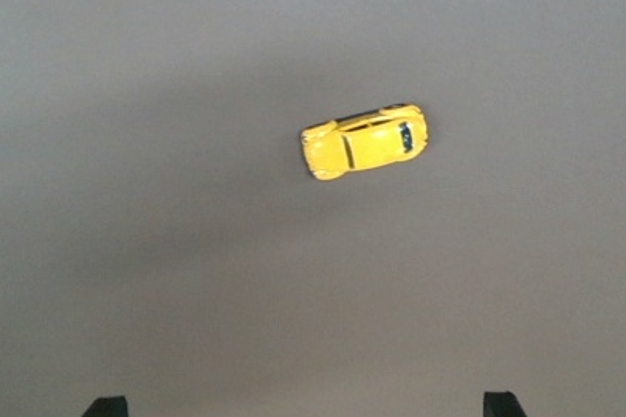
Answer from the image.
Where does the yellow beetle car lie vertically with respect to the gripper's line of approach, according to the wrist camera?
60 mm up
What forward advance puts the fingertips level with the yellow beetle car?
341 mm
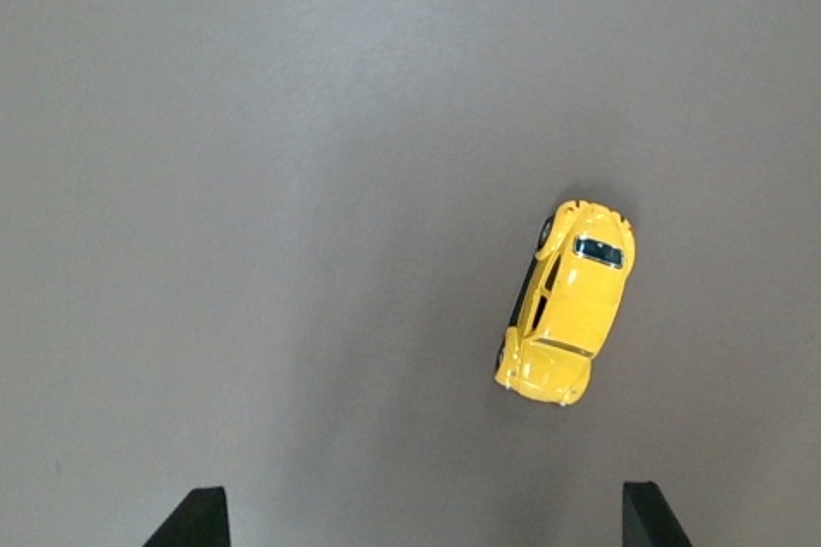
Where does the yellow beetle car lie vertically with respect to the gripper's line of approach, according to the wrist camera?
13 mm up
What forward advance puts the fingertips level with the yellow beetle car?
163 mm
